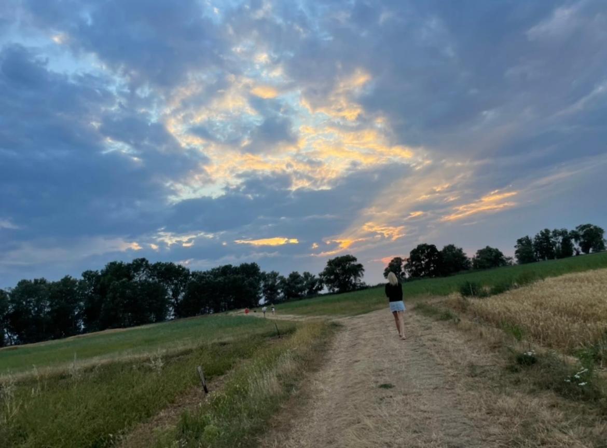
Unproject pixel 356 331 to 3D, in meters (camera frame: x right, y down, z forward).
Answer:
(2.48, 5.03, 17.08)

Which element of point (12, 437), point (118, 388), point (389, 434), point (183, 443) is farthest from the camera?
point (118, 388)

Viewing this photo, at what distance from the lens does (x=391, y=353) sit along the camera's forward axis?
1047 centimetres

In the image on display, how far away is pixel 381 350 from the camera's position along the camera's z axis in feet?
36.8

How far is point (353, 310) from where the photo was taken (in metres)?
33.2

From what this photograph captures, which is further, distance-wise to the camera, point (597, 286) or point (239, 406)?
point (597, 286)

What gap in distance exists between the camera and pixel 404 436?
16.2 ft

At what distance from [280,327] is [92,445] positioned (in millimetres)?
17949

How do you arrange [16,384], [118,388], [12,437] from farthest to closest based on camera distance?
[16,384]
[118,388]
[12,437]

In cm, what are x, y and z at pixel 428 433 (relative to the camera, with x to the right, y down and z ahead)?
(167, 280, 489)

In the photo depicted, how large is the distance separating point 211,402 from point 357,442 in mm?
5093

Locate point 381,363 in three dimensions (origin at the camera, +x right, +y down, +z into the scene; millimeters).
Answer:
(2003, 3580, 9391)

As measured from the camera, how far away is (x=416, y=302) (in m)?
24.0

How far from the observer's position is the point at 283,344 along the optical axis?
15.1 metres

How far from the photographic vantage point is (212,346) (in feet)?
65.0

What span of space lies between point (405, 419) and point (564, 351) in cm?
492

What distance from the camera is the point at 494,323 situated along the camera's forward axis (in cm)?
1209

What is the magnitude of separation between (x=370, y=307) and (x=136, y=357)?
20.8m

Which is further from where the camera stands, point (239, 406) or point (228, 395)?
point (228, 395)

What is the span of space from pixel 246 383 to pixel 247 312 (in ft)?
204

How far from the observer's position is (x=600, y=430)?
13.7 ft

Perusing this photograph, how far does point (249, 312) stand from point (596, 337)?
72799 millimetres

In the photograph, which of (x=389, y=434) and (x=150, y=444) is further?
(x=150, y=444)
